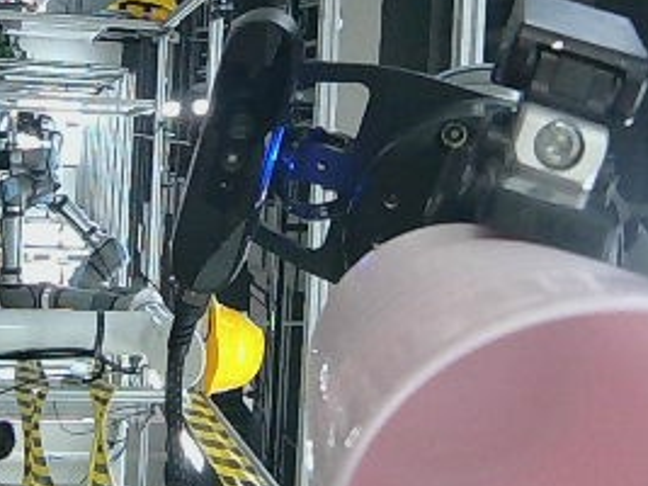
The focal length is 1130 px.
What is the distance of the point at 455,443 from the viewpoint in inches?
8.62

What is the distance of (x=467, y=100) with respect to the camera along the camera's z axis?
31.9 cm

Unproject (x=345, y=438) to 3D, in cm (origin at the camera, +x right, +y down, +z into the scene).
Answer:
(0.3, 2.5, 15.0)

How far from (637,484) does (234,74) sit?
0.187m

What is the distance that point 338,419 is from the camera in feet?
0.528

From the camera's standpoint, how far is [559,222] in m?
0.228

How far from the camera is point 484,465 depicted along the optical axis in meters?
0.219

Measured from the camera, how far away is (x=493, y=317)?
15.4 centimetres

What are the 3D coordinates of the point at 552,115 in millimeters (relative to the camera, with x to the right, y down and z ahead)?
(44, -25, 221)

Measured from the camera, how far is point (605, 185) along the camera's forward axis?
23.2cm

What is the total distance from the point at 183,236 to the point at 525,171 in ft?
0.522

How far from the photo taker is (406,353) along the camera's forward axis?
15.5cm

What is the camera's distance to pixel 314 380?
19.6 cm

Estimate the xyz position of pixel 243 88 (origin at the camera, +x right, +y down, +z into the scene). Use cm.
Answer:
(-2.4, -4.6, 33.5)
